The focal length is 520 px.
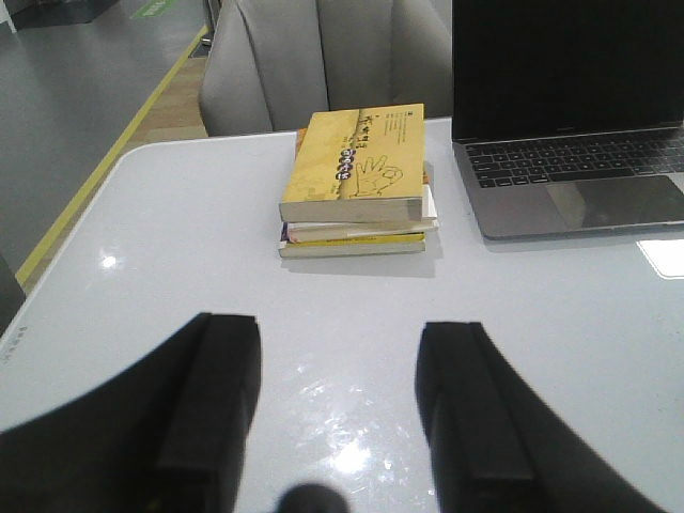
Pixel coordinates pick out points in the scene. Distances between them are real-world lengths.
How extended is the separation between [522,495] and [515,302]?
1.411 ft

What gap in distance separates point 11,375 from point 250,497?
258mm

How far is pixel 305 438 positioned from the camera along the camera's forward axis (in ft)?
1.282

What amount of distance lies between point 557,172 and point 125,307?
0.502m

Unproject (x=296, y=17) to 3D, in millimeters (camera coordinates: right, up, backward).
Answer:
(-85, 397, -973)

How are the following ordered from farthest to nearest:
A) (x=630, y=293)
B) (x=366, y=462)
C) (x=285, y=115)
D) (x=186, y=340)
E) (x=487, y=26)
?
(x=285, y=115) → (x=487, y=26) → (x=630, y=293) → (x=366, y=462) → (x=186, y=340)

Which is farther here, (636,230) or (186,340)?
(636,230)

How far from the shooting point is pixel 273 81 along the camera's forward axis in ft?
3.292

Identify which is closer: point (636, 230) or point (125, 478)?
point (125, 478)

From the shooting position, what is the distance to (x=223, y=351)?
10.0 centimetres

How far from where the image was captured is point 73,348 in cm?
48.4

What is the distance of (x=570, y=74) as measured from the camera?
0.664m

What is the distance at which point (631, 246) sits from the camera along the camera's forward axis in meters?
0.522

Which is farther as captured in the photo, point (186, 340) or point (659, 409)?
point (659, 409)

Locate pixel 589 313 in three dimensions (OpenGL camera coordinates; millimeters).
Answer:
(215, -71, -460)

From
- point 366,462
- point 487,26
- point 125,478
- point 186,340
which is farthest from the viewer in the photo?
point 487,26

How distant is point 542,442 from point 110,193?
2.331ft

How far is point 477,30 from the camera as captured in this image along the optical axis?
0.639 metres

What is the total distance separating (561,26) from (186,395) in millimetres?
680

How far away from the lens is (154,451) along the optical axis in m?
0.076

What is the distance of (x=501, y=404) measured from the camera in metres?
0.085

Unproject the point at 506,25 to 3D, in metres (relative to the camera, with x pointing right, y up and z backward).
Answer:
(0.197, 0.250, -0.637)

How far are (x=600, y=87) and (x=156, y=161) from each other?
60.8 cm
